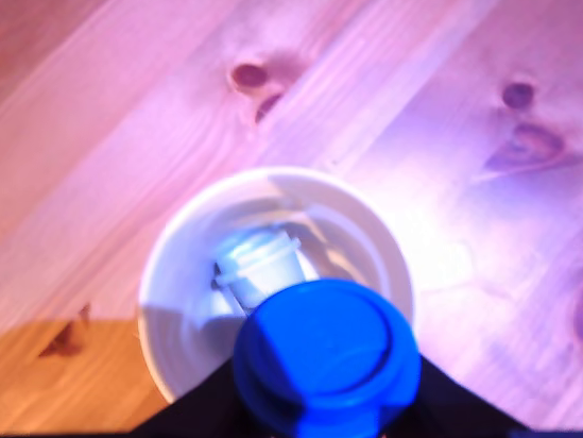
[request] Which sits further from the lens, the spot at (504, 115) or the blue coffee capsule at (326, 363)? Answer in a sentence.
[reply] Of the blue coffee capsule at (326, 363) and the spot at (504, 115), the more distant from the viewpoint is the spot at (504, 115).
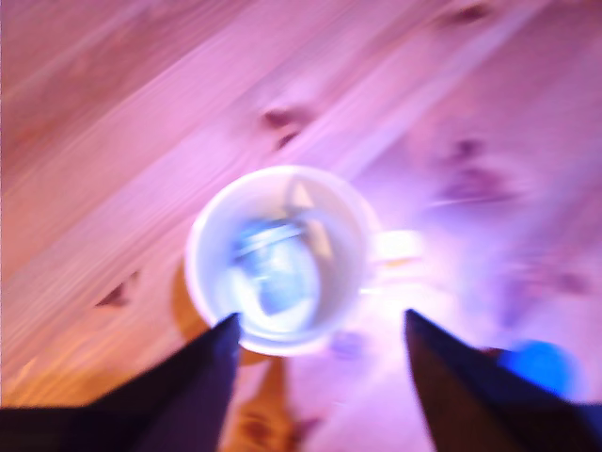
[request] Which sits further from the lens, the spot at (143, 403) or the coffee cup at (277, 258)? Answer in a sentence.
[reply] Of the coffee cup at (277, 258) and the spot at (143, 403), the more distant from the viewpoint is the coffee cup at (277, 258).
